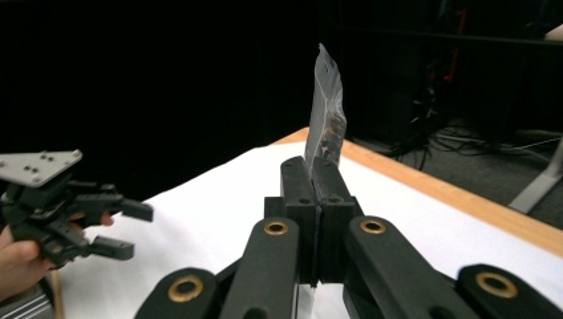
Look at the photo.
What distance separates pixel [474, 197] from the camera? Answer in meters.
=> 0.46 metres
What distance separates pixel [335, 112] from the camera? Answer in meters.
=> 0.12 metres
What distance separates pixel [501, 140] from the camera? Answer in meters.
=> 1.52 metres
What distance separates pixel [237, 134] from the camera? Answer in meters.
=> 1.48 metres
